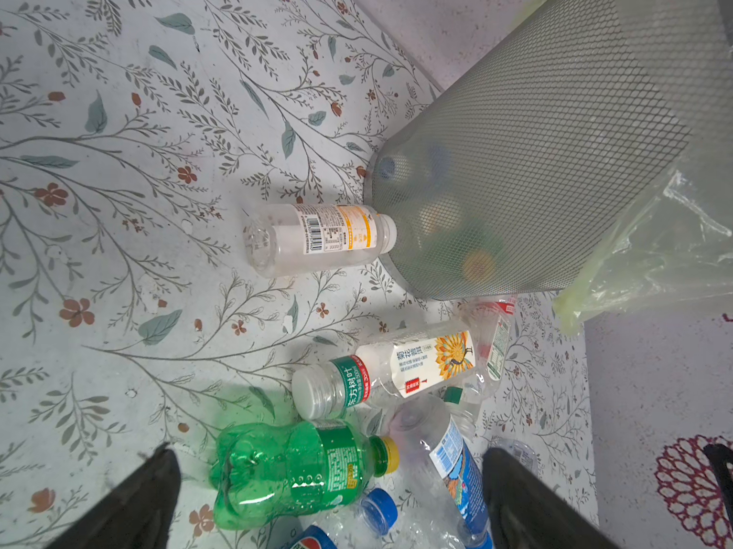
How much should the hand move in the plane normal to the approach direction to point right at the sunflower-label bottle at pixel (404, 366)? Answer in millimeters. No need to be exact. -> 65 right, then 106 down
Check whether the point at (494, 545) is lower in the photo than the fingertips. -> yes
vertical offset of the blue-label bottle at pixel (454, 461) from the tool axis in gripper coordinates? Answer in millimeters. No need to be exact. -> 186 down
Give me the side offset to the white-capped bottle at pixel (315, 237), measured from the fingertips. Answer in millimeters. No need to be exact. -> 13 left
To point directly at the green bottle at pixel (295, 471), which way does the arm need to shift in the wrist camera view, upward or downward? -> down
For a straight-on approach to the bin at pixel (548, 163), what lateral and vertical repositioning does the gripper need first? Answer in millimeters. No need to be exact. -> 156 right, then 57 up
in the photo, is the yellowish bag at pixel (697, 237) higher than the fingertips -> yes
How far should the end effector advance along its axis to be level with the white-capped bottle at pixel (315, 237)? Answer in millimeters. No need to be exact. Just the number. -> 190
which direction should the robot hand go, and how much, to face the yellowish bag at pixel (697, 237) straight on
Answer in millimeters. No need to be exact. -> 205 right, then 29 up
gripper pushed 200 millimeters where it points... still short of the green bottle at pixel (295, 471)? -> no
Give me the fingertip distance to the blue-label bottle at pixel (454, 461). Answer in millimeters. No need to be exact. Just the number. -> 257
